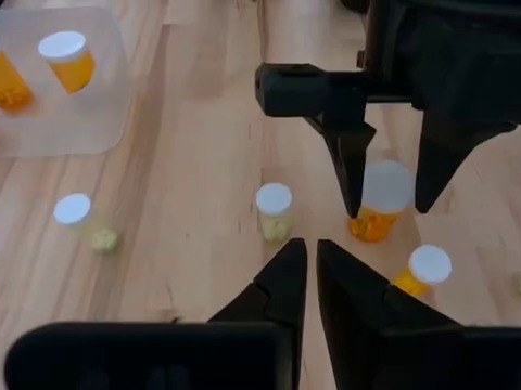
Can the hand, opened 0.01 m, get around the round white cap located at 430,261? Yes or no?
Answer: No.
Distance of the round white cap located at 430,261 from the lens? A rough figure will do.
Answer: 24 cm.
